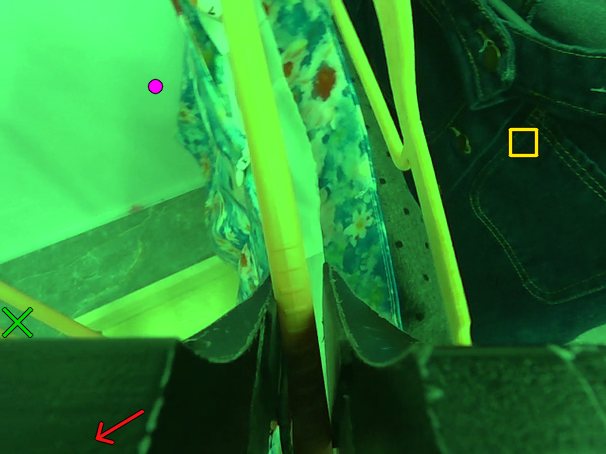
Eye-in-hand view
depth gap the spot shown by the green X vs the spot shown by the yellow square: 264mm
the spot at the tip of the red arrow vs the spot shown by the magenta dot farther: the spot shown by the magenta dot
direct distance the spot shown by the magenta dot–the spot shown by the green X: 407mm
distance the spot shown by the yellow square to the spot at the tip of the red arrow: 320mm
